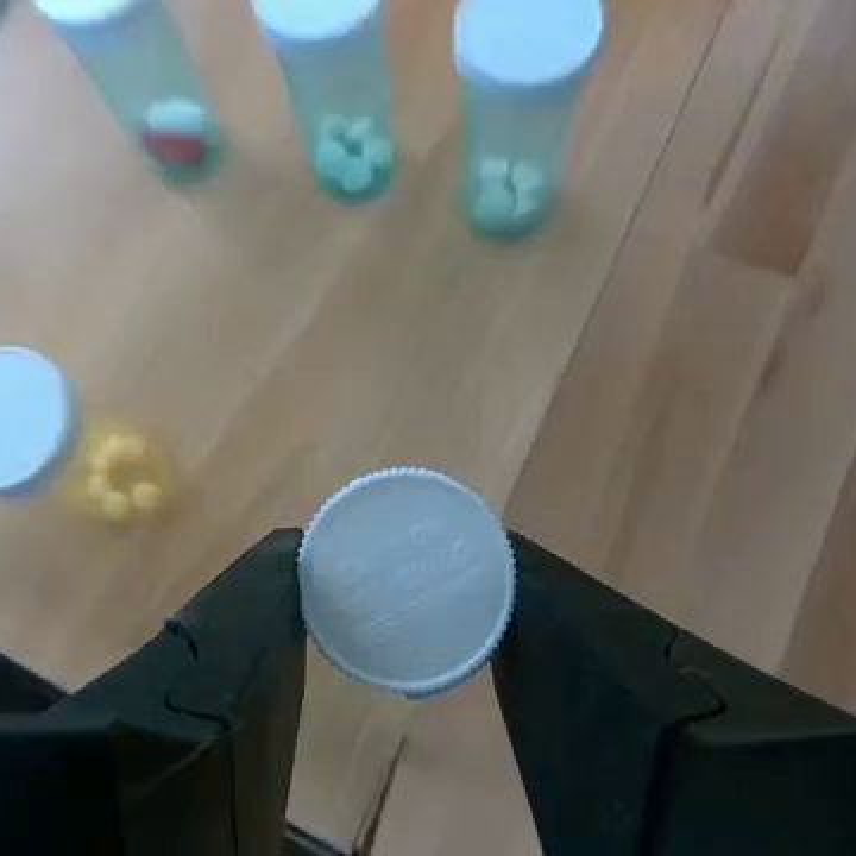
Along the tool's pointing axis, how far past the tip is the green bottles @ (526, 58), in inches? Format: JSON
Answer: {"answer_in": 2.2}
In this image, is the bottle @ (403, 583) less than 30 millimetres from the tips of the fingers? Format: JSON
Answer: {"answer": true}
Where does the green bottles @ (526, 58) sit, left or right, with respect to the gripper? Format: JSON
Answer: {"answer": "right"}
